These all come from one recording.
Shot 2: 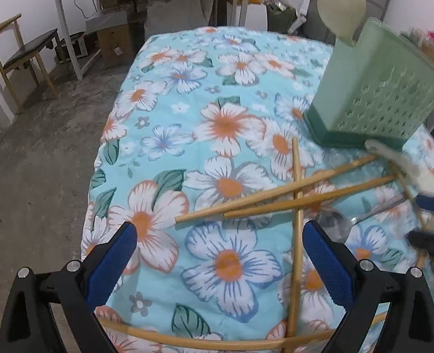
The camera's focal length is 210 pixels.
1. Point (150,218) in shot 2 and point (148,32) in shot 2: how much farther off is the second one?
~100.1 cm
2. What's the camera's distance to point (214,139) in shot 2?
~18.2 cm
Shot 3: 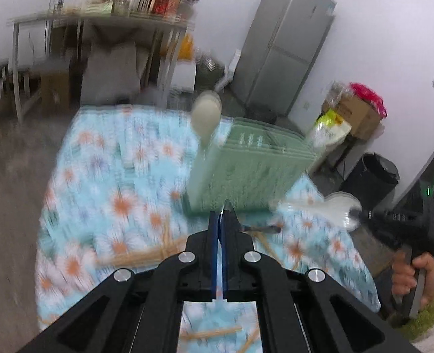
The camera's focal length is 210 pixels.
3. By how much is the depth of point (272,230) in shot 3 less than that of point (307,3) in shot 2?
106.7 cm
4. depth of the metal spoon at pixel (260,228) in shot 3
~34.3 cm
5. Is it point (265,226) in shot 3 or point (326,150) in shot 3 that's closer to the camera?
Point (265,226) in shot 3
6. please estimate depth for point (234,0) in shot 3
~169.4 cm
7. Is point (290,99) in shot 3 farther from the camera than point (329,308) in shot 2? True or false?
True
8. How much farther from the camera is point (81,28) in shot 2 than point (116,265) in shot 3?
99.3 cm
